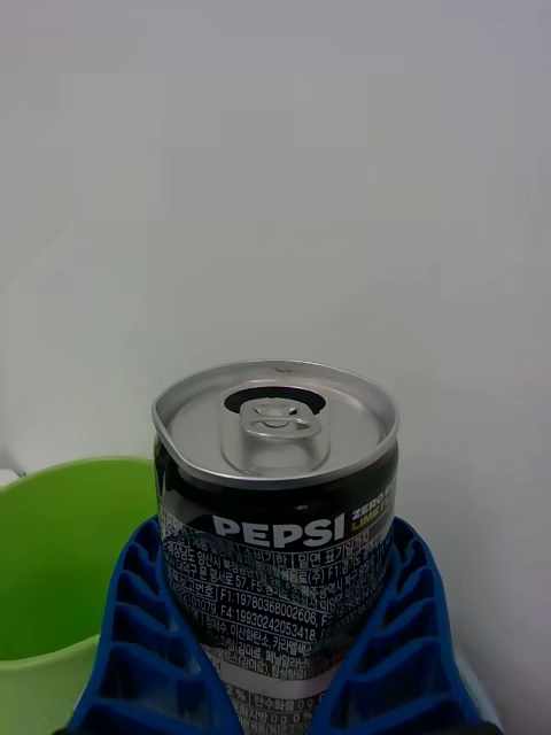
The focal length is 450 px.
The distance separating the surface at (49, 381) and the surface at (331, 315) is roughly 38.5 centimeters.
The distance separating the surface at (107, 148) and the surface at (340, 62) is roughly 17.3 centimeters.
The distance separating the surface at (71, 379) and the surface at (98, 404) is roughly 4.7 centimeters.
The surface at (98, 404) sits 42.2 centimeters from the camera.
